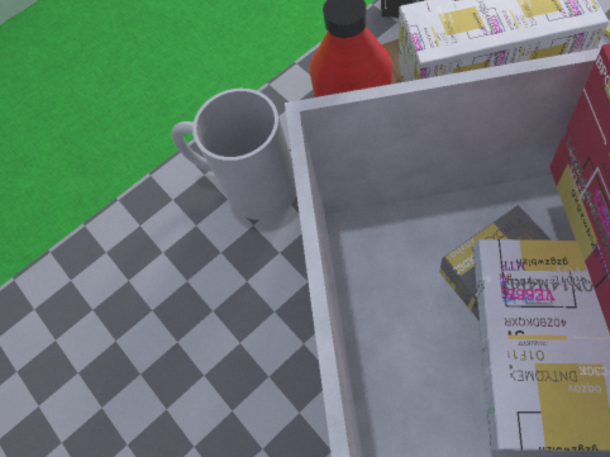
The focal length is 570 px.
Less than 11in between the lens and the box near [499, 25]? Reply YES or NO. NO
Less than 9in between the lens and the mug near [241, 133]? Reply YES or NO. NO
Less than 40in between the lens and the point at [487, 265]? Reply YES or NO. YES
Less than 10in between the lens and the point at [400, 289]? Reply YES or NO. NO
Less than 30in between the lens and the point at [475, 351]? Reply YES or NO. YES
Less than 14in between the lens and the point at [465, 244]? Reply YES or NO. NO
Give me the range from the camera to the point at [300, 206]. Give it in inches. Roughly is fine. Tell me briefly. In this image, the depth of the point at [300, 206] is roughly 14in.
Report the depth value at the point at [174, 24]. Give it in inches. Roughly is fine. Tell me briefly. The camera is separated from the point at [174, 24] by 64in.
